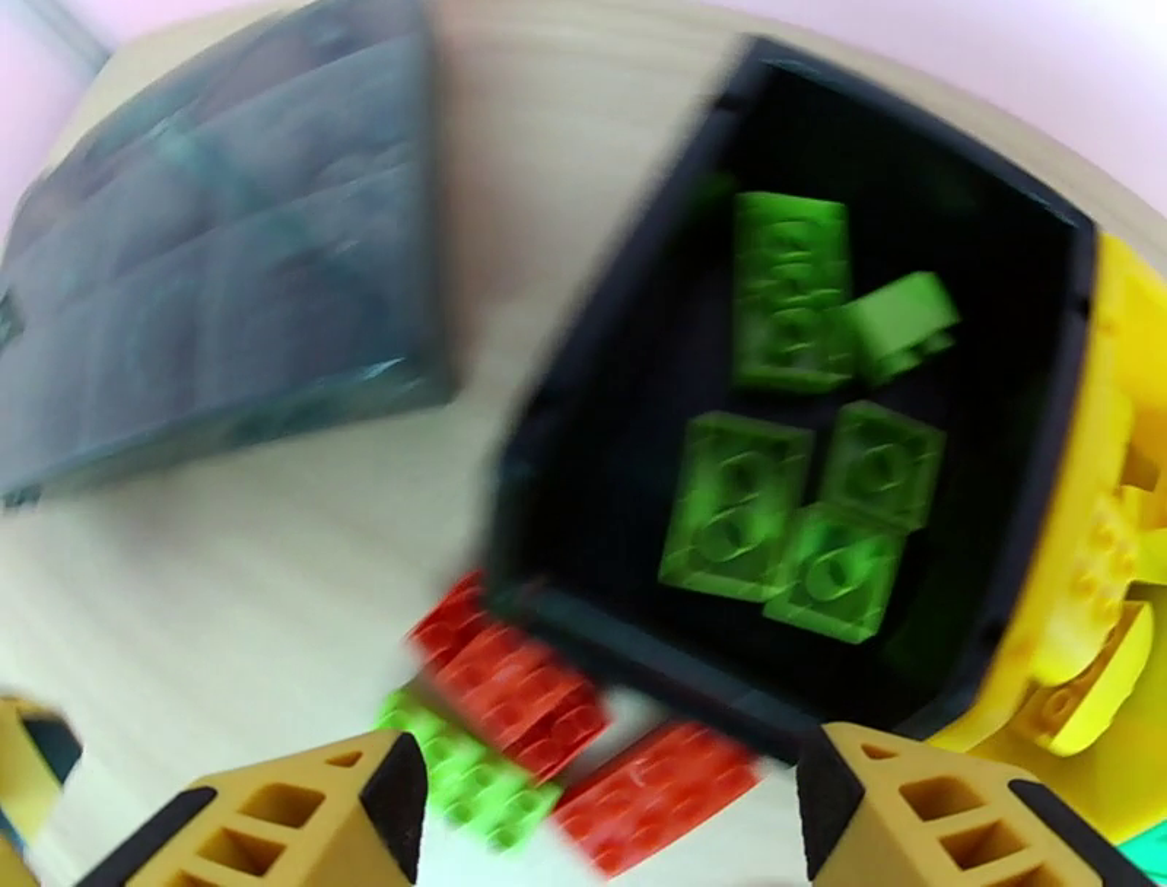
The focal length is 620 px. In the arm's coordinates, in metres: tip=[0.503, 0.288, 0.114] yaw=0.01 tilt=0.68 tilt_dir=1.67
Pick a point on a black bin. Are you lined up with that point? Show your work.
Black bin: at (817, 175)
Spot straight below the gripper: (630, 689)
Offset right in the picture ≈ 0.065 m
Offset up in the picture ≈ 0.153 m
Picture right, in the arm's axes = (cos(yaw), sin(yaw)) = (cos(0.01), sin(0.01)) = (1.000, 0.010)
Picture up, in the arm's axes = (-sin(yaw), cos(yaw)) = (-0.010, 1.000)
Move = offset right × picture right + offset up × picture up = 0.065 × (1.000, 0.010) + 0.153 × (-0.010, 1.000) = (0.063, 0.154) m
New position = tip + move = (0.503, 0.288) + (0.063, 0.154) = (0.566, 0.442) m
Distance to move = √(0.063² + 0.154²) = 0.166 m
Lined up (within 0.02 m)? 0.166 ≥ 0.02, so no
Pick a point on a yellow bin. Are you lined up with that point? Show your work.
Yellow bin: at (1087, 438)
Spot straight below the gripper: (630, 689)
Offset right in the picture ≈ 0.116 m
Offset up in the picture ≈ 0.056 m
Picture right, in the arm's axes = (cos(yaw), sin(yaw)) = (cos(0.01), sin(0.01)) = (1.000, 0.010)
Picture up, in the arm's axes = (-sin(yaw), cos(yaw)) = (-0.010, 1.000)
Move = offset right × picture right + offset up × picture up = 0.116 × (1.000, 0.010) + 0.056 × (-0.010, 1.000) = (0.115, 0.057) m
New position = tip + move = (0.503, 0.288) + (0.115, 0.057) = (0.618, 0.345) m
Distance to move = √(0.115² + 0.057²) = 0.128 m
Lined up (within 0.02 m)? 0.128 ≥ 0.02, so no
